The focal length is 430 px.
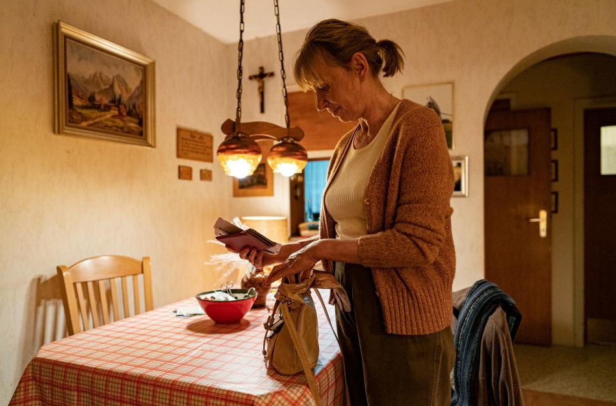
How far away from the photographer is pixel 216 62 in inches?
131

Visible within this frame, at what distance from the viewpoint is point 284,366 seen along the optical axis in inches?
42.2

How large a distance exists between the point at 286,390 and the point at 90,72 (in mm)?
1991

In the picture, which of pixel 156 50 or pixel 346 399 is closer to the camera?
pixel 346 399

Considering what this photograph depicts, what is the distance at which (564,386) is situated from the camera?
2683 mm

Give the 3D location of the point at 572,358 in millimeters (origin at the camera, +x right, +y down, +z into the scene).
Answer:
(1939, 1147, 3160)

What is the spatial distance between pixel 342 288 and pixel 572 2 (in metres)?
2.46

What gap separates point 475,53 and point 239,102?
1738 millimetres

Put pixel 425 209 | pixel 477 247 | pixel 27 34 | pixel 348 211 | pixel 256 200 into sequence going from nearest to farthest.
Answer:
pixel 425 209, pixel 348 211, pixel 27 34, pixel 477 247, pixel 256 200

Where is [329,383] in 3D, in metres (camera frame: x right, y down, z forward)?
(0.06, 0.47, 1.13)

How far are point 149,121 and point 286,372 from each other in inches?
79.7

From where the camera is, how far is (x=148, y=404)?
1.06 m

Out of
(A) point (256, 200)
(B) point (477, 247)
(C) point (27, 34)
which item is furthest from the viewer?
(A) point (256, 200)

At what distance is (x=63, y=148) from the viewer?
2.13m

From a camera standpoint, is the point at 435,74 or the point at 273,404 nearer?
the point at 273,404

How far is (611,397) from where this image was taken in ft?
8.29

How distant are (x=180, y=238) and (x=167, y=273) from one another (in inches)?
9.7

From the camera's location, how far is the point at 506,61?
264 cm

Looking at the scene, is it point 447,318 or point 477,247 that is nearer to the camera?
point 447,318

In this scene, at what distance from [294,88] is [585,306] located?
2916 millimetres

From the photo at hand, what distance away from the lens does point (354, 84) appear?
112cm

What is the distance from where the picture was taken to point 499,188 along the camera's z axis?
3.49 m

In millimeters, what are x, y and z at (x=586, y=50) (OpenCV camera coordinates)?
(1800, -985, 2787)
